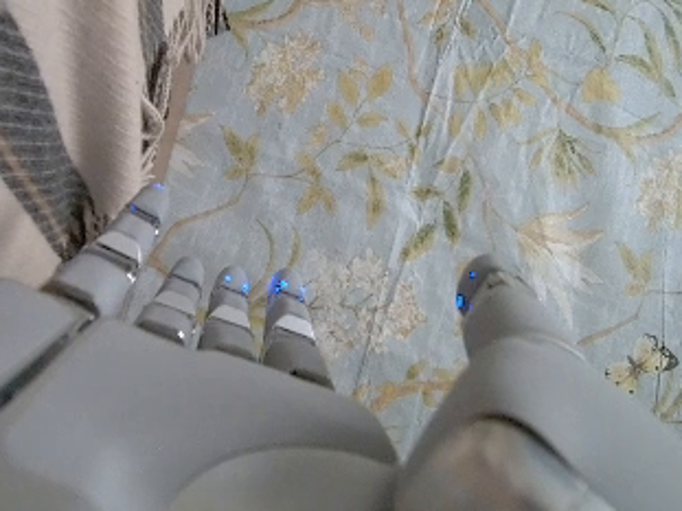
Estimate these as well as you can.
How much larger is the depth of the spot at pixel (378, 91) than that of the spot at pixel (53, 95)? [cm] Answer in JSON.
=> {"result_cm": 33.6}
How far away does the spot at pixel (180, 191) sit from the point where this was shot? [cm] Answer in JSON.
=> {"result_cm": 47.9}
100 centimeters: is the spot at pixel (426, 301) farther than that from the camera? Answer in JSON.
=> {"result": false}
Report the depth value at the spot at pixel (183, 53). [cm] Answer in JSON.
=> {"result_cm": 41.3}
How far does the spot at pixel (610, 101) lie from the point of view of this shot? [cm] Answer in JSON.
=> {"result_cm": 57.1}
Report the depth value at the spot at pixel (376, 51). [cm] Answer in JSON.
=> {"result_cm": 52.6}
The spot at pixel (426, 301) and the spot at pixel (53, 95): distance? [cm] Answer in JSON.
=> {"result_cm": 40.5}
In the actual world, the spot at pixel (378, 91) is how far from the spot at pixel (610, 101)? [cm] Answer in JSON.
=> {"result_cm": 25.6}
